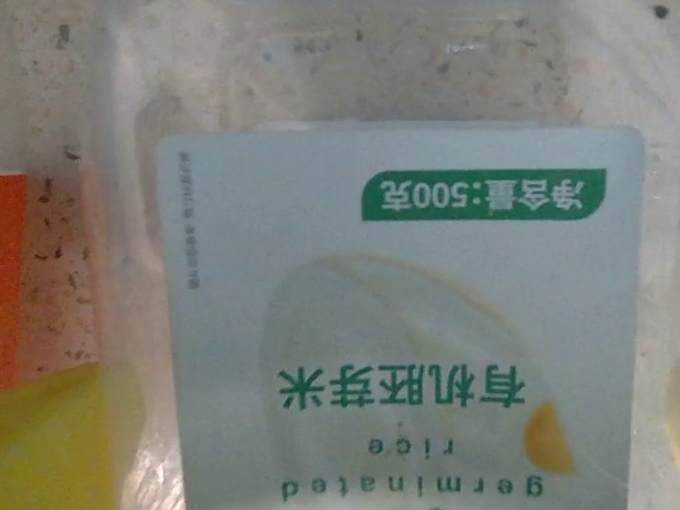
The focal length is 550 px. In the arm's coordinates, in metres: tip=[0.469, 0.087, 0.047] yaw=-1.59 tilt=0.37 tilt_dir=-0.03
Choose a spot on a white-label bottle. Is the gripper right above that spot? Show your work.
White-label bottle: at (399, 262)
Spot straight below the gripper: (402, 386)
Offset right in the picture ≈ -0.001 m
Offset up in the picture ≈ 0.027 m
Picture right, in the arm's axes = (cos(yaw), sin(yaw)) = (cos(-1.59), sin(-1.59)) = (-0.019, -1.000)
Picture up, in the arm's axes = (-sin(yaw), cos(yaw)) = (1.000, -0.019)
Move = offset right × picture right + offset up × picture up = -0.001 × (-0.019, -1.000) + 0.027 × (1.000, -0.019) = (0.027, 0.000) m
Goal = tip + move = (0.469, 0.087) + (0.027, 0.000) = (0.496, 0.087) m
Distance to move = √(0.027² + 0.000²) = 0.027 m
Lined up (within 0.02 m)? 0.027 ≥ 0.02, so no
